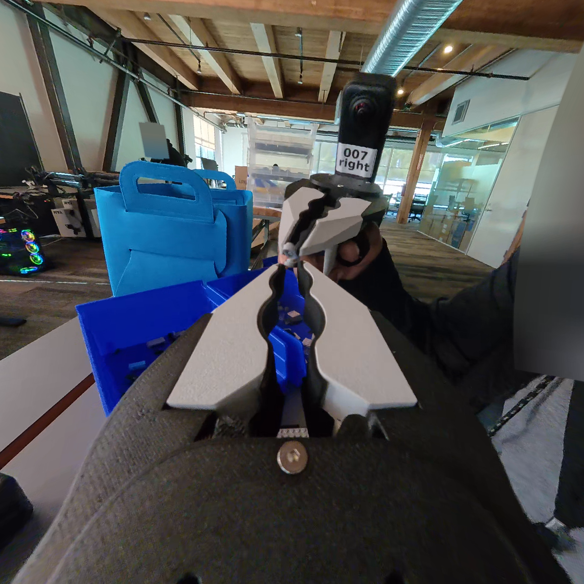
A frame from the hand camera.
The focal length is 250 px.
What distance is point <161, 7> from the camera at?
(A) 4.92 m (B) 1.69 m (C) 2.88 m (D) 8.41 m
(C)
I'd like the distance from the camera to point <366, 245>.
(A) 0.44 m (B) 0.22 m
(B)
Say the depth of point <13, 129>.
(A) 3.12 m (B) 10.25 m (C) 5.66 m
(A)
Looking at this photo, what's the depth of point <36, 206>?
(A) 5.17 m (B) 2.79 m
(B)
